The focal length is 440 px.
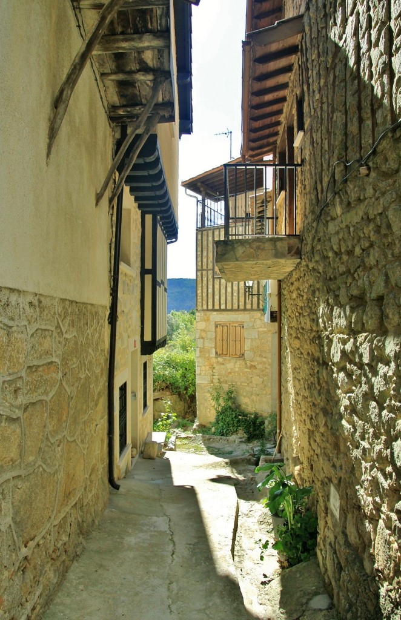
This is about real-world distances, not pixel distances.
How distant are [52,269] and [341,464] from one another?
243 centimetres

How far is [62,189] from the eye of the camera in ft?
9.58

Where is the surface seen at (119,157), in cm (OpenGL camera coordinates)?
(-76, 143, -415)

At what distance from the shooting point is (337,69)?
3.24 metres

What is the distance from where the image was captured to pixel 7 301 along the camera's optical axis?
2.03 m

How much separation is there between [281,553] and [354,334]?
2.83 metres

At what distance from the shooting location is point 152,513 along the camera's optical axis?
466 cm

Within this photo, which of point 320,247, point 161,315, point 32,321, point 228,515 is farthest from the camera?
point 161,315

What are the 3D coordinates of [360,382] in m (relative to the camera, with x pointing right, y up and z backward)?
(0.99, -0.45, -2.72)

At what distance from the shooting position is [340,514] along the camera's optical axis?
3.22 metres

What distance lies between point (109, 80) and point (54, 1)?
128cm

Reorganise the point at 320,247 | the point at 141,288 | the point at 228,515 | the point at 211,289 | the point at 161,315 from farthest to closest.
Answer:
the point at 211,289 → the point at 161,315 → the point at 141,288 → the point at 228,515 → the point at 320,247

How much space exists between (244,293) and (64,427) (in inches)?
426

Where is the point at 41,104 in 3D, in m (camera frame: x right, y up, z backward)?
(-0.88, 1.14, -2.44)

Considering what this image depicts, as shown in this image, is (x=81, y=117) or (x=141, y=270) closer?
(x=81, y=117)

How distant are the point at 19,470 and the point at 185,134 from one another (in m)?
7.08

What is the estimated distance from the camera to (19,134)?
214 centimetres

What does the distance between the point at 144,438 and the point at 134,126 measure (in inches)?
247

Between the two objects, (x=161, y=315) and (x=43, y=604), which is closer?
(x=43, y=604)

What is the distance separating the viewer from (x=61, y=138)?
288 cm

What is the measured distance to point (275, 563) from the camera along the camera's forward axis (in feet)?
14.9

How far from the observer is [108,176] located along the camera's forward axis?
13.5ft

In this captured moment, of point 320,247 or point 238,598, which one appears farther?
point 320,247
